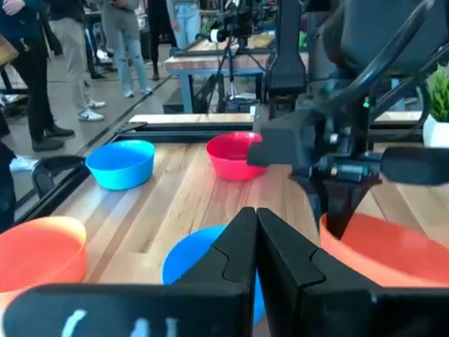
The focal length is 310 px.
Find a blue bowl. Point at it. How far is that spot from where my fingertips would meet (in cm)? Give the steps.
Where the fingertips would meet: at (260, 224), depth ~ 11.0 cm
Blue bowl: at (131, 172), depth ~ 51.1 cm
Ahead = object depth - fingertip depth = 51.1 - 11.0 = 40.1 cm
Right of the fingertips ~ -17.8 cm
Down from the fingertips ~ -1.6 cm
Total distance = sqrt(ahead**2 + right**2 + down**2) = sqrt(40.1**2 + (-17.8)**2 + (-1.6)**2) = 43.9 cm
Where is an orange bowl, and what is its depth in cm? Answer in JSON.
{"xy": [34, 256], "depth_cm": 38.4}
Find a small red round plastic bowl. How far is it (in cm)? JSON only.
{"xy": [228, 147], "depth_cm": 59.5}
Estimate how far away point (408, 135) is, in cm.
62.1
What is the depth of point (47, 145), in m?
2.79
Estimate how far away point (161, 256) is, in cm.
38.9
